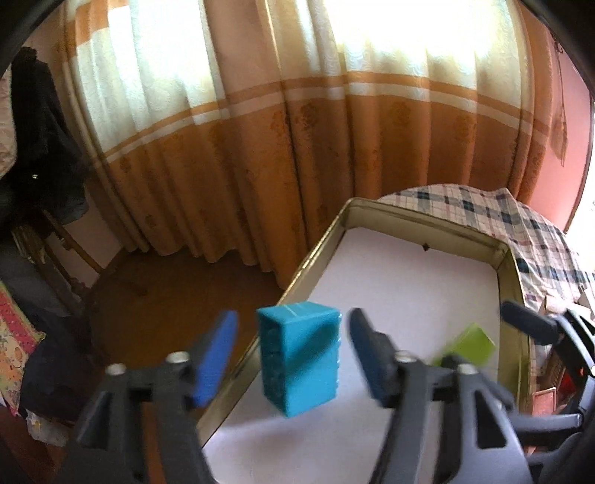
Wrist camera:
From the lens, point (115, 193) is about 37.9 inches away.
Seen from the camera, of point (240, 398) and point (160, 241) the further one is point (160, 241).
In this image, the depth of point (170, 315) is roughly 38.1 inches.
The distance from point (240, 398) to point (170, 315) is 39.9 inches.
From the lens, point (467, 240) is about 7.5 inches away.
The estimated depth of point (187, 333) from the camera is 35.1 inches.
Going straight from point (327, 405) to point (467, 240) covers 8.3 inches.
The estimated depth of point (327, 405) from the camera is 5.3 inches.
